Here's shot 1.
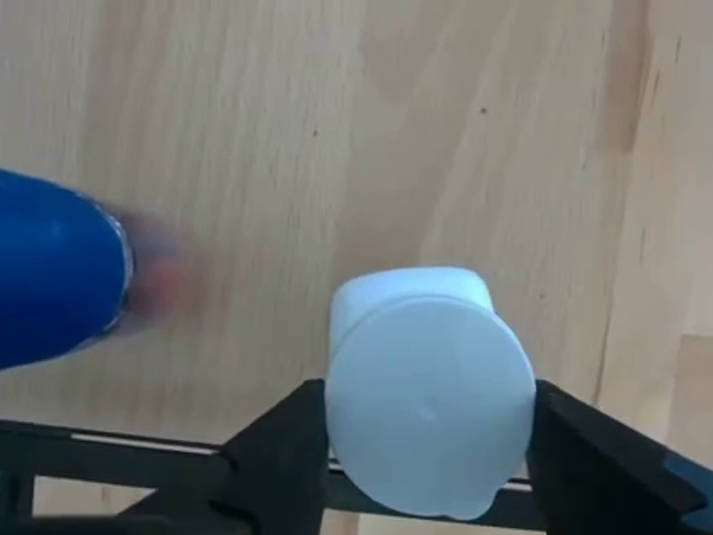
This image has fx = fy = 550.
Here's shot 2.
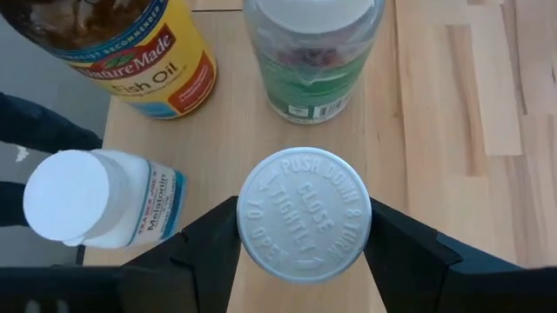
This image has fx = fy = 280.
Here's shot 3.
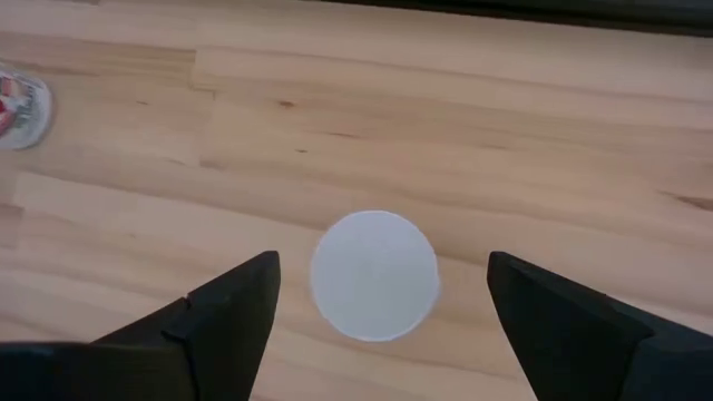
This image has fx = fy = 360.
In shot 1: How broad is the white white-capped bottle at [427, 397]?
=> about 3.7 centimetres
